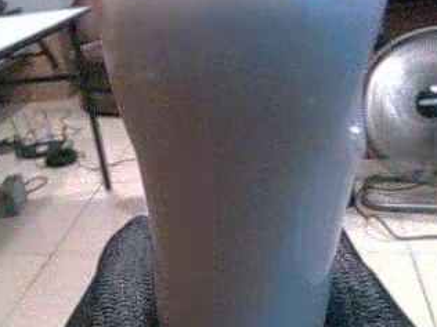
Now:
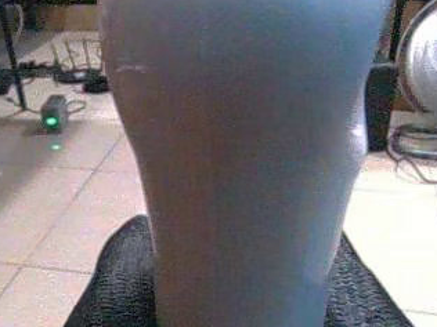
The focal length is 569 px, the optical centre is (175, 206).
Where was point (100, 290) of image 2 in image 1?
on the gripper
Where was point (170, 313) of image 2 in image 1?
on the gripper
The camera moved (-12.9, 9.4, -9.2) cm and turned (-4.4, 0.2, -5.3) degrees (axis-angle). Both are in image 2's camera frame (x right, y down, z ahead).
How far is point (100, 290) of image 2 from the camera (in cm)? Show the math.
In image 1: it moves with the camera, so can't triangulate
Depth ≈ 7.1 cm
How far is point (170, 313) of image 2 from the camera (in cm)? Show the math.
In image 1: it moves with the camera, so can't triangulate
Depth ≈ 6.2 cm
